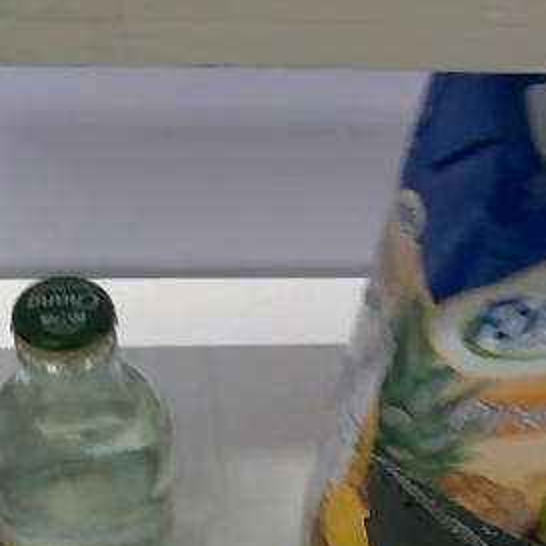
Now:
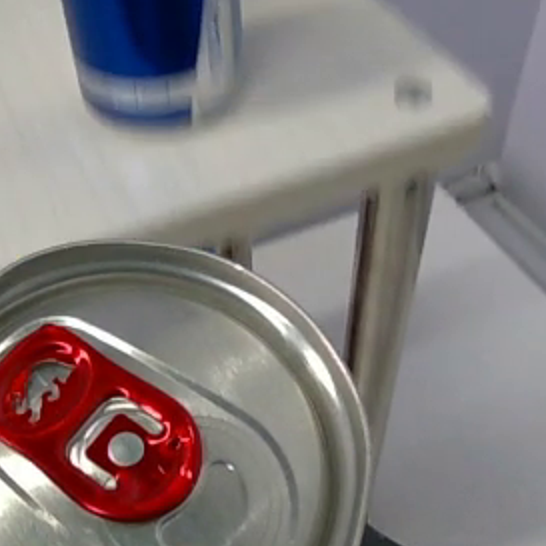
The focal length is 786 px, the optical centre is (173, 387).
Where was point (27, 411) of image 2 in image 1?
moved
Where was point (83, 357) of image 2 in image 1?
moved
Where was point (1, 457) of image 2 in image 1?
moved
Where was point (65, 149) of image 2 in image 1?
out of view
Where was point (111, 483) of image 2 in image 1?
moved
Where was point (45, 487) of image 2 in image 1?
moved
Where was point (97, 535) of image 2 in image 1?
moved
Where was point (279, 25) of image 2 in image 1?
out of view
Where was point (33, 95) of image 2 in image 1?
out of view
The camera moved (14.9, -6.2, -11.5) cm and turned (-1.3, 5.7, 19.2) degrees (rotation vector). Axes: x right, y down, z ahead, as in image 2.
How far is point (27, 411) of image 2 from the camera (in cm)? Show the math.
In image 1: it moved, so can't triangulate
Depth ~ 9.1 cm
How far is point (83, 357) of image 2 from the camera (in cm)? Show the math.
In image 1: it moved, so can't triangulate
Depth ~ 9.2 cm
